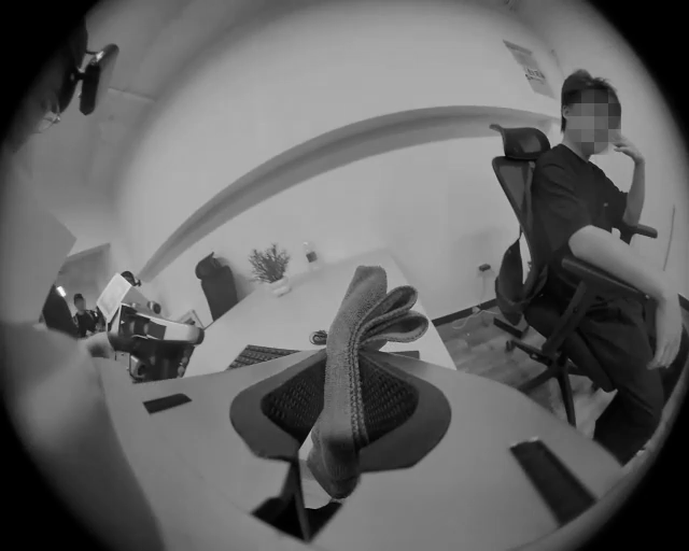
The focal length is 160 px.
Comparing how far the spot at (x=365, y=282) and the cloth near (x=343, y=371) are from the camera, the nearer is the cloth near (x=343, y=371).
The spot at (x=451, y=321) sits 1.141 meters from the camera.
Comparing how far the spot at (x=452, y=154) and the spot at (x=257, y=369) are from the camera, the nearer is the spot at (x=257, y=369).
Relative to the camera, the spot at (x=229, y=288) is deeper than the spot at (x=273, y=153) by 0.348 meters.
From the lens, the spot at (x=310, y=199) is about 0.980 meters away.
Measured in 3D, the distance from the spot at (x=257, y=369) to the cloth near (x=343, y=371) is 0.050 meters.
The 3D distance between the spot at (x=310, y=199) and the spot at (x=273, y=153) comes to 0.355 meters.
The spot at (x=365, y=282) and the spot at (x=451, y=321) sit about 1.377 meters from each other.
